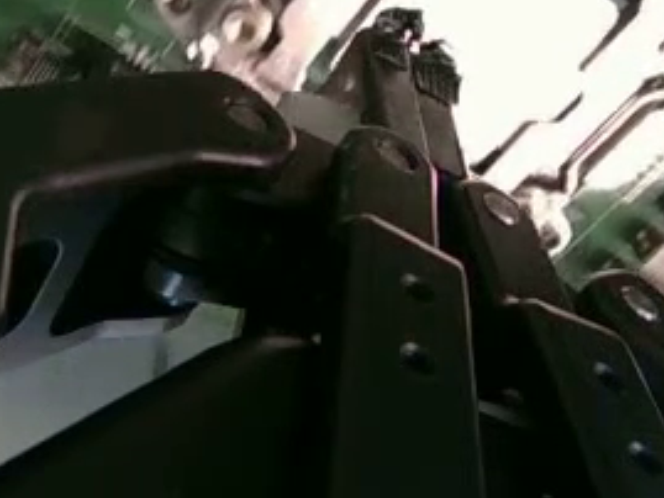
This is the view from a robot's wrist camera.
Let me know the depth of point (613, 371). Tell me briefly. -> 9.8 cm from the camera.
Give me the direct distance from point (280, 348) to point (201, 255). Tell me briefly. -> Roughly 2.5 cm.
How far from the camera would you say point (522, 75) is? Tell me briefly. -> Close to 18.3 cm.
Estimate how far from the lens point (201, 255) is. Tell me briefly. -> Roughly 11.1 cm from the viewpoint.
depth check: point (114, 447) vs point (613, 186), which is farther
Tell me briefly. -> Point (613, 186), by depth.
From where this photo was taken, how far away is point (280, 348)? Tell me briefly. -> Roughly 9.0 cm.
